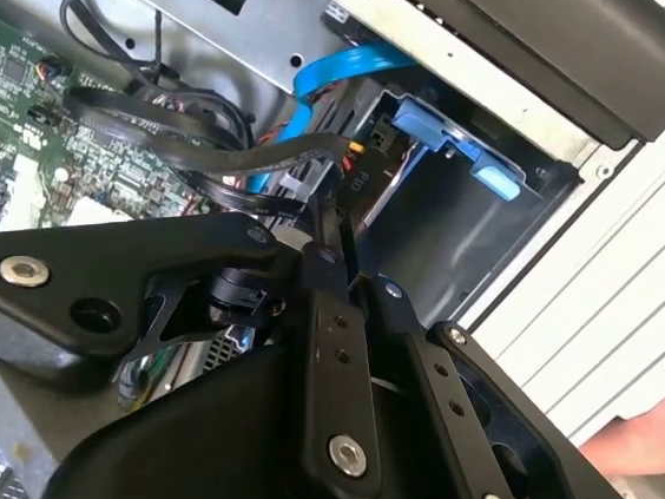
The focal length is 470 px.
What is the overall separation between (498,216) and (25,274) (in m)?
0.164

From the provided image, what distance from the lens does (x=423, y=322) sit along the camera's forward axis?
0.644ft

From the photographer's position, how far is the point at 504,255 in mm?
168

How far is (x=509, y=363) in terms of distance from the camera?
38.4 centimetres

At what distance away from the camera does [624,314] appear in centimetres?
36.7

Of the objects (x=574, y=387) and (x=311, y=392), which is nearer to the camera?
(x=311, y=392)

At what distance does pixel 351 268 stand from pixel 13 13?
0.272 meters

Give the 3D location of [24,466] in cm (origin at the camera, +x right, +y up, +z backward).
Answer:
(-4.2, -3.0, -6.2)

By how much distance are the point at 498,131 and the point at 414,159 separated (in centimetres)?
3.9

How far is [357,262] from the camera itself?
13.7 cm

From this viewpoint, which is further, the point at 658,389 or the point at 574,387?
the point at 658,389

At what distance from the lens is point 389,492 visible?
71 mm

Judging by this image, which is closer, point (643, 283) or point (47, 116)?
point (47, 116)

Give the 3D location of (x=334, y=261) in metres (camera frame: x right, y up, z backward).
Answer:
(0.000, -0.003, -0.126)

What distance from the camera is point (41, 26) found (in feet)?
0.876

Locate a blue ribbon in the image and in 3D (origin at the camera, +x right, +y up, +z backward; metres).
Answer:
[346,69], at (0.004, 0.054, -0.139)

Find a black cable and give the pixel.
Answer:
(234,163)

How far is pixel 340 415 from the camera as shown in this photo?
7.2 cm
